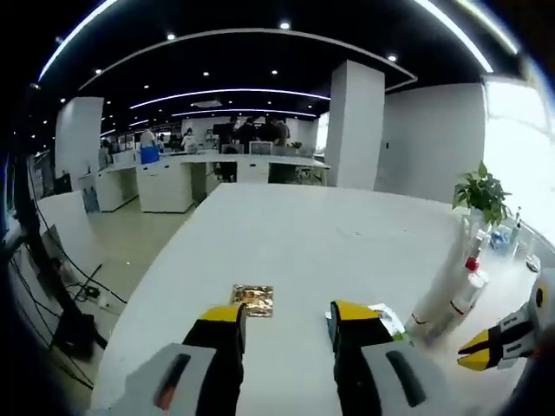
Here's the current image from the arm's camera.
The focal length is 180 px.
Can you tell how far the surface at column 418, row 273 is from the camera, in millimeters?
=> The surface at column 418, row 273 sits about 315 millimeters away.
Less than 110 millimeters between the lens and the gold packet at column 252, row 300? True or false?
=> false
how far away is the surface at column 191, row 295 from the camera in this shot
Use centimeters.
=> Around 23.9 centimeters.
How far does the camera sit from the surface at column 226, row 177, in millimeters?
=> 2814 millimeters.
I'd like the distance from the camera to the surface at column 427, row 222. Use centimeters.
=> I'd say 61.0 centimeters.
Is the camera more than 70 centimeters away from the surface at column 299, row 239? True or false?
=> false
